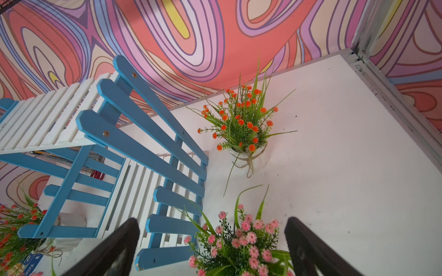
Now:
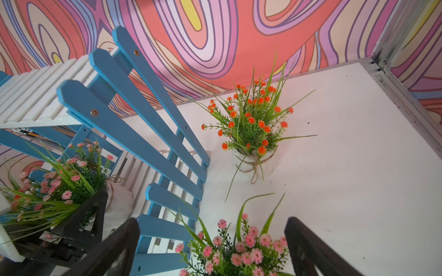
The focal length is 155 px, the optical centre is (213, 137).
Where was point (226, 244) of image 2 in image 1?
[228, 232]
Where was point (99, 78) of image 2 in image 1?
[106, 103]
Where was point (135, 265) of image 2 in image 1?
[150, 258]
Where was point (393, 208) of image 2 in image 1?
[372, 186]
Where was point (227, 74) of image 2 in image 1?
[218, 76]
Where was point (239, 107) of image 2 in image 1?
[230, 110]
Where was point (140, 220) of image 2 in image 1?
[149, 220]
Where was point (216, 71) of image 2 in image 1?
[207, 74]
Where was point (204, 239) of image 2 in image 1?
[208, 230]
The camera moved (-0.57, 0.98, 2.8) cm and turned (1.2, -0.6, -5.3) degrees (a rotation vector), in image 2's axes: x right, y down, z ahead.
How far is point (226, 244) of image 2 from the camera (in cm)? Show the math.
In image 1: (228, 232)
Lens distortion: small, but non-square pixels can throw off triangulation
Depth by eye: about 17.0 cm
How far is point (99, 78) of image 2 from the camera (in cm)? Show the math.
In image 1: (106, 103)
Lens distortion: small
Corrected for the turn = (106, 103) rotated by (-1.2, 0.6, 5.3) degrees = (112, 97)
Shift in y = 97 - 78 = 19 px
Pixels from centre = 97 - 137 = -40 px
Depth = (focal length * move down - pixels from centre * move ahead) / shift = (155 * 0.98 - (-40) * 2.8) / 19 = (151.9 - (-112)) / 19 = 263.9 / 19 = 13.9 cm
